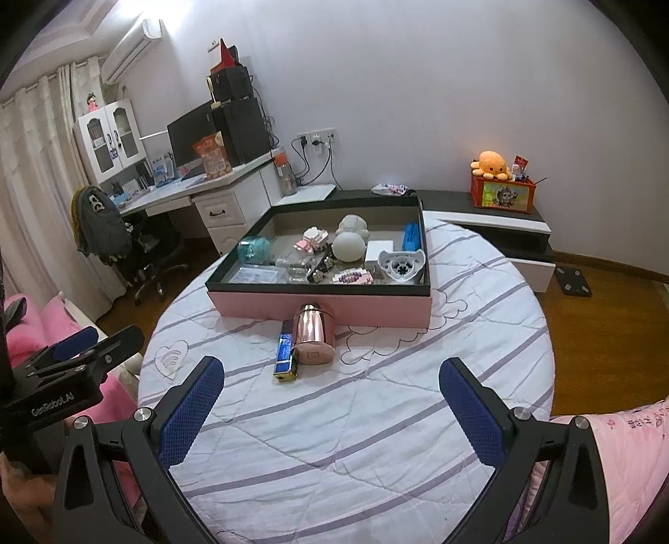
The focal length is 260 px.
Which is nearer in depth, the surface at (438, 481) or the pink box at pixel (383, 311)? That would be the surface at (438, 481).
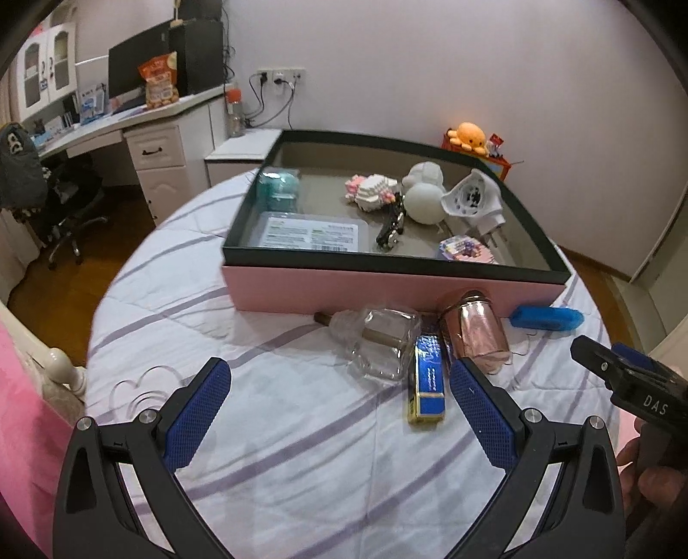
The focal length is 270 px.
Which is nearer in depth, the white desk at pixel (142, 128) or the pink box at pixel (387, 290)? That would be the pink box.
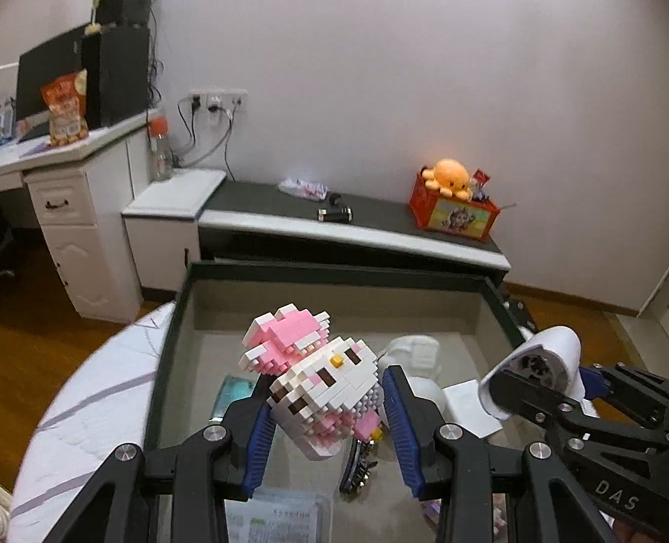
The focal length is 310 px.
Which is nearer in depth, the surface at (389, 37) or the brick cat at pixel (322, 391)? That would be the brick cat at pixel (322, 391).
